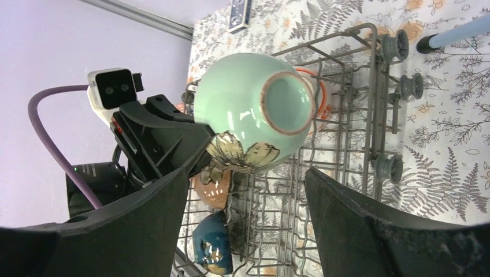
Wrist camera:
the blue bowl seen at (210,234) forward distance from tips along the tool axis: 8.1 centimetres.
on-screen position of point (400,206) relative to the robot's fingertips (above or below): Below.
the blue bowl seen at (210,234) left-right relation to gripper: Left.
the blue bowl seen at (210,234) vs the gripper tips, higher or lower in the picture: Lower.
